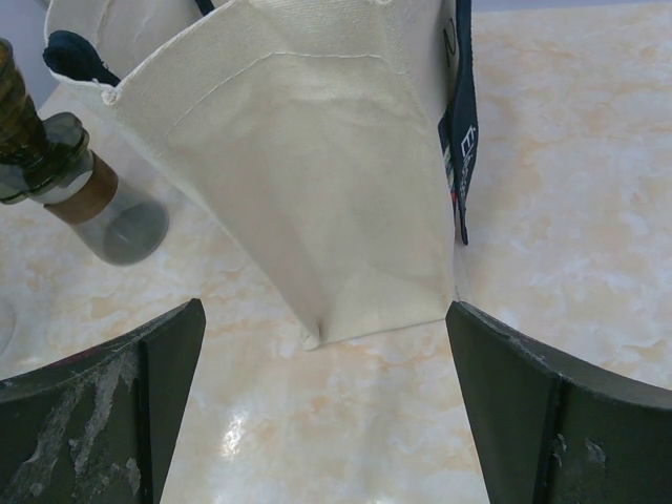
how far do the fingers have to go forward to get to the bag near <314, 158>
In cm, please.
Still 10.7 centimetres.
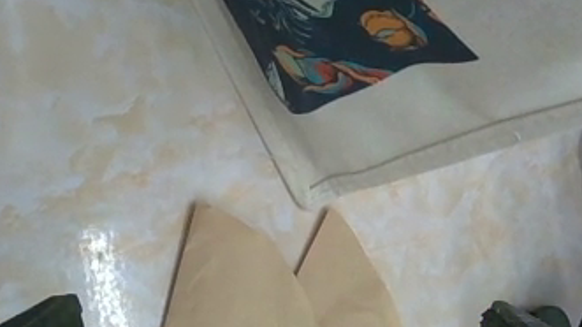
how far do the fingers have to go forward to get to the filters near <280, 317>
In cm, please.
Still 11.6 centimetres.
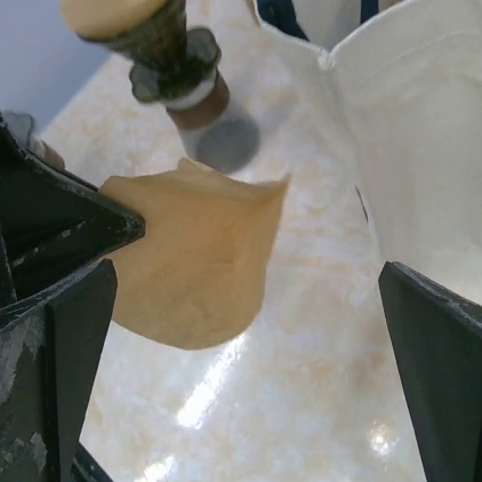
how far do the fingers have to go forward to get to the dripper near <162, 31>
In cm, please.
Still 25.9 centimetres.
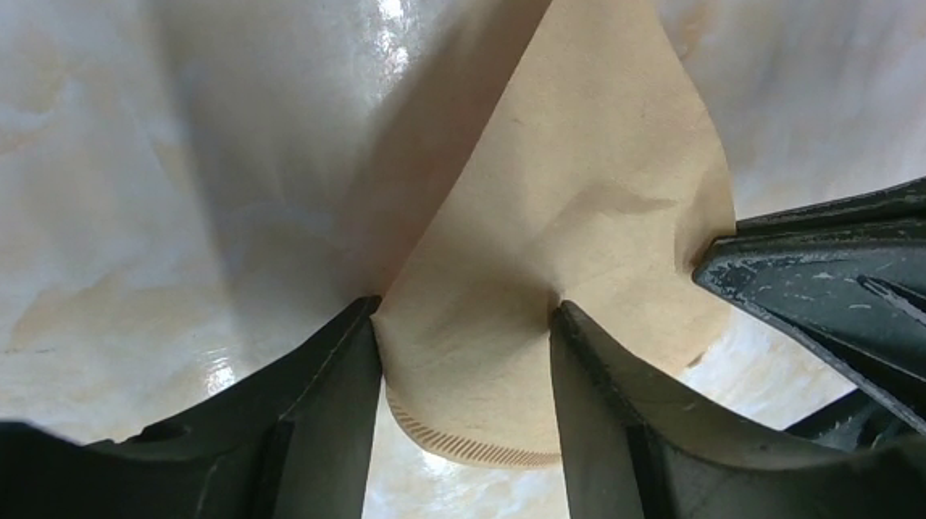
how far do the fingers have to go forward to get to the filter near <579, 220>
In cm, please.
Still 2.7 centimetres.
